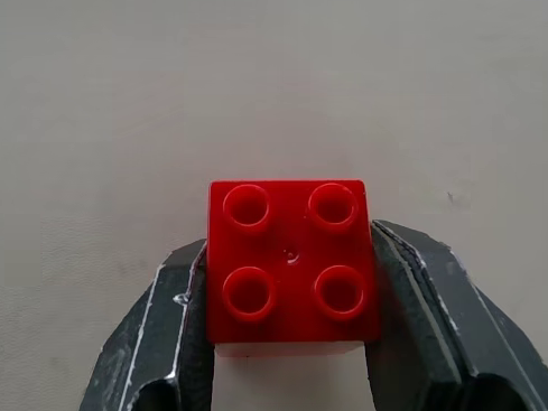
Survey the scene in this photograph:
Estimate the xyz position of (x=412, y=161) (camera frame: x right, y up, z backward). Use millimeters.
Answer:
(41, 13, -131)

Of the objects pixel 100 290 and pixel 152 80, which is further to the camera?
pixel 152 80

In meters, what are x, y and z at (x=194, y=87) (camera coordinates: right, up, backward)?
(-0.024, 0.035, -0.131)

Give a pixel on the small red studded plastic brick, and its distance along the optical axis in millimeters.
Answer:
(293, 262), 82 millimeters

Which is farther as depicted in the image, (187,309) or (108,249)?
(108,249)

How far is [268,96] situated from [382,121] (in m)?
0.04

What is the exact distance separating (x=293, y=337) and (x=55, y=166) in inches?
3.15

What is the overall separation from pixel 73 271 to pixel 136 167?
0.03 m

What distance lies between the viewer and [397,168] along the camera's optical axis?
13.0 cm

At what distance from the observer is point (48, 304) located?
0.335ft

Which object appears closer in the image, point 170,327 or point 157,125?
point 170,327

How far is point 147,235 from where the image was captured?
112mm

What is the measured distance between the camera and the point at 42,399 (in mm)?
94

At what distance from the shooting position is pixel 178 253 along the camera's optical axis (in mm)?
86

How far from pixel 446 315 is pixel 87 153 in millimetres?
98

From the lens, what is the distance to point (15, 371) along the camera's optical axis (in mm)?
95

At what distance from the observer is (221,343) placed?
0.257 ft

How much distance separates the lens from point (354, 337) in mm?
79
